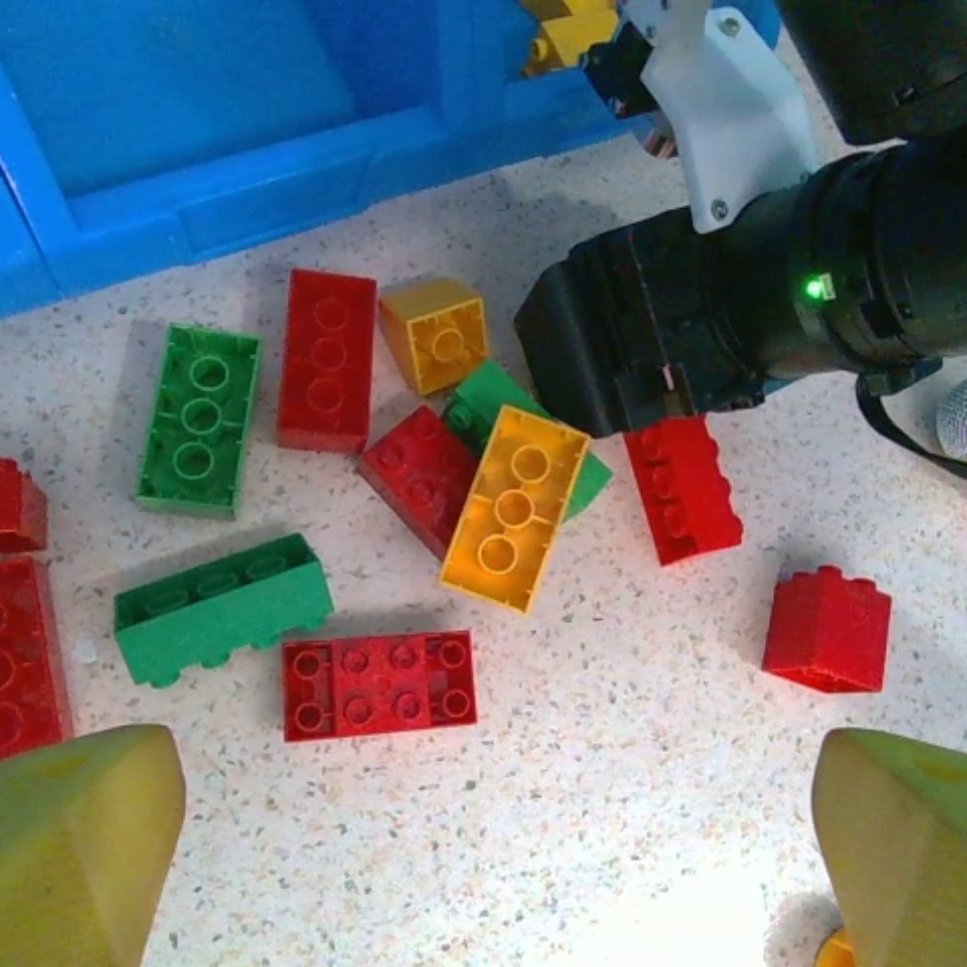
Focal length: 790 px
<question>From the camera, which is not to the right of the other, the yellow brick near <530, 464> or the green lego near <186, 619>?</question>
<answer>the green lego</answer>
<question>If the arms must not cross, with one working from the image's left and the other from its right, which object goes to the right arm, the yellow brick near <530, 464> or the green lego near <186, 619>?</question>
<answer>the yellow brick</answer>
